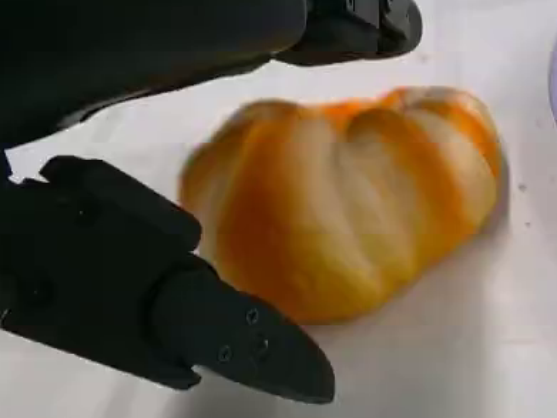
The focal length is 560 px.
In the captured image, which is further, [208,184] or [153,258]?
[208,184]

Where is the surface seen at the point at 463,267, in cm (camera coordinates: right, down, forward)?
(5.6, 1.8, 16.7)

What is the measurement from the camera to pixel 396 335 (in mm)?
159

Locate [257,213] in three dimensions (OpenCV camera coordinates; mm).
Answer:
(-5, 1, 146)

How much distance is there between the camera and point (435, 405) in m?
0.142

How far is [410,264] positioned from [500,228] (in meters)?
0.036

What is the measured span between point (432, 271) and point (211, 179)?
72 mm

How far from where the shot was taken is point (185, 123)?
278mm

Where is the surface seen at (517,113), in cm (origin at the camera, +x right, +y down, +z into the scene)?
(9.1, -3.6, 20.6)

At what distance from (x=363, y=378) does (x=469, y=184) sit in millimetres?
63

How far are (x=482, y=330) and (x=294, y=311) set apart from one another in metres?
0.052

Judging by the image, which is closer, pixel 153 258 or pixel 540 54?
pixel 153 258

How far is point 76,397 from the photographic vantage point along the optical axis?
183 millimetres

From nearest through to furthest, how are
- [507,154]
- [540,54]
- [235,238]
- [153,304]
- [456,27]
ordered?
[153,304] → [235,238] → [507,154] → [540,54] → [456,27]

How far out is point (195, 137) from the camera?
265 millimetres

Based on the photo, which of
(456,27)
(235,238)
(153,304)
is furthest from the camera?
(456,27)

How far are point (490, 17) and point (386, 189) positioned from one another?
150 mm

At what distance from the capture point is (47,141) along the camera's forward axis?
12.25 inches

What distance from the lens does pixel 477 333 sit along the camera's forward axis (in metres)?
0.152

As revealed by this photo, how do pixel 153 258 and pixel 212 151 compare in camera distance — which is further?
pixel 212 151

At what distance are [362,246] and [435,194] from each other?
1.04 inches

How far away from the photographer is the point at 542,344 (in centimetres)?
14.3

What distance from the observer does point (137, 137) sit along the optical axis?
282mm
